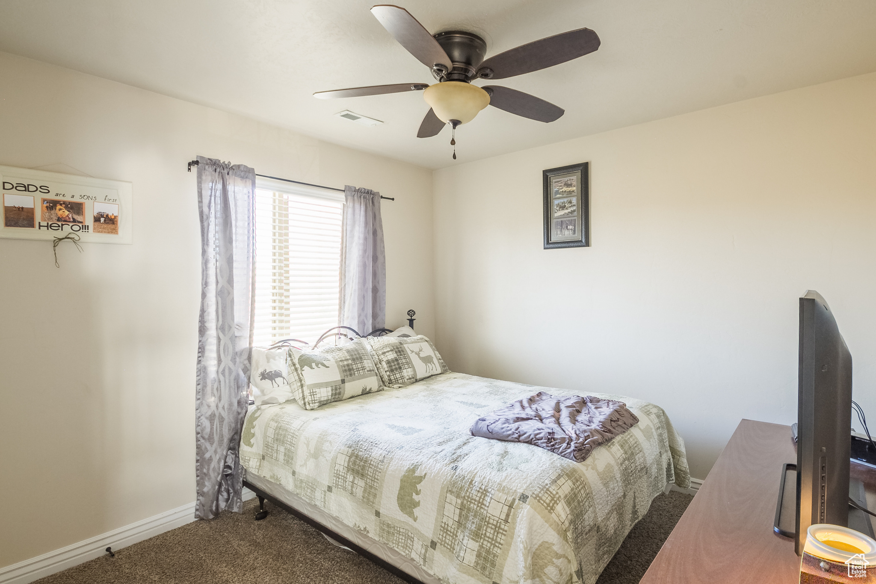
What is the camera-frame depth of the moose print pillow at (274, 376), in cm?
297.7
